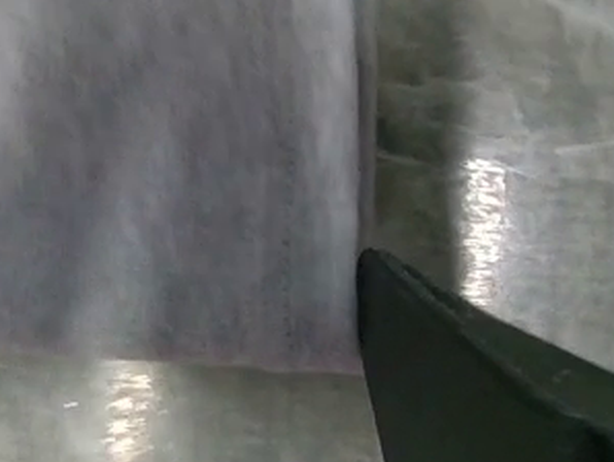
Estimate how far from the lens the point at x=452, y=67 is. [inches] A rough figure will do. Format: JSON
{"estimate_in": 6}
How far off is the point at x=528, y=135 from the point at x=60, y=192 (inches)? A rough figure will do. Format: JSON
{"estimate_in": 4}
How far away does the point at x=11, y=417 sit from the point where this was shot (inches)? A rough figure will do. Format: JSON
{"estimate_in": 7}
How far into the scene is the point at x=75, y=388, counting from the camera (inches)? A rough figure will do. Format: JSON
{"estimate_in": 7}
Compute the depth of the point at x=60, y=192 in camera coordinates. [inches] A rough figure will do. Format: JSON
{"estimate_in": 7}
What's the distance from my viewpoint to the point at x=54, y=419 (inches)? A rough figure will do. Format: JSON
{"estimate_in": 7}
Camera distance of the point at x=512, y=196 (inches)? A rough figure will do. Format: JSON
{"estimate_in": 7}
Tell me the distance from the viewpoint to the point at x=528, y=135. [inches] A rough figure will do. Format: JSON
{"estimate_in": 6}
